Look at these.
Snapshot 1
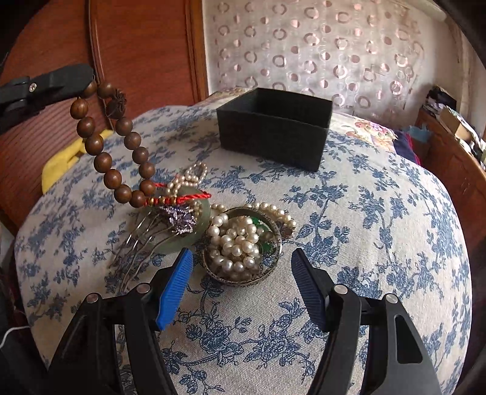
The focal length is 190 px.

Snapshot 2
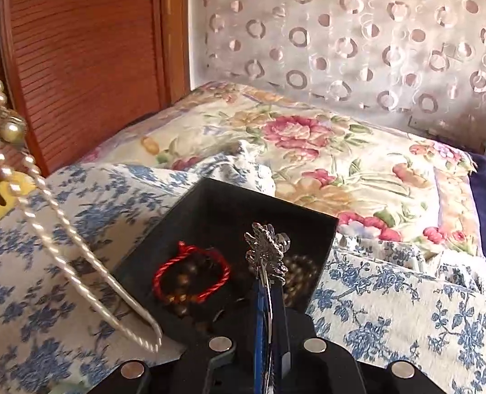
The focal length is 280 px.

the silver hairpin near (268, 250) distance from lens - 0.124 m
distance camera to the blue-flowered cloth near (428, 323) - 0.186 m
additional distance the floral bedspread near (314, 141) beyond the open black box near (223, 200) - 0.754 m
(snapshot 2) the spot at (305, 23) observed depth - 1.597 m
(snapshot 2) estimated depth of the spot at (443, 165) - 0.902 m
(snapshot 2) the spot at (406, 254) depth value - 0.497 m
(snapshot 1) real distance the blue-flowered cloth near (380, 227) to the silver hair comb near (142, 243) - 0.223 m
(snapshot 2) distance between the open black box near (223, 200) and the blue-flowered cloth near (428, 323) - 0.215 m
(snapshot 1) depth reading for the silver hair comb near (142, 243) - 0.146 m
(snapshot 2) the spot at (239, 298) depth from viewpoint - 0.201 m
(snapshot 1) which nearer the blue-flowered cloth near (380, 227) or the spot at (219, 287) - the spot at (219, 287)
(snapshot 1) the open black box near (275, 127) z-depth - 0.182 m
